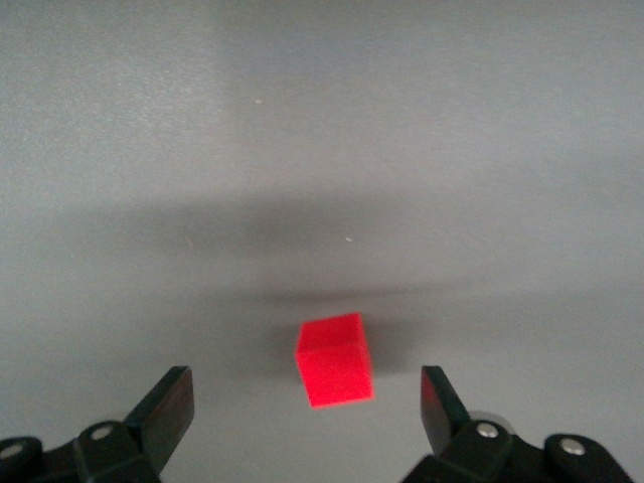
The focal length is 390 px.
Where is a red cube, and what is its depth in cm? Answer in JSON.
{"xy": [332, 351], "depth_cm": 20.0}
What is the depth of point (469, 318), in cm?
22.5
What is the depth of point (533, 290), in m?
0.219
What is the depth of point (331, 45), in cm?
19.0
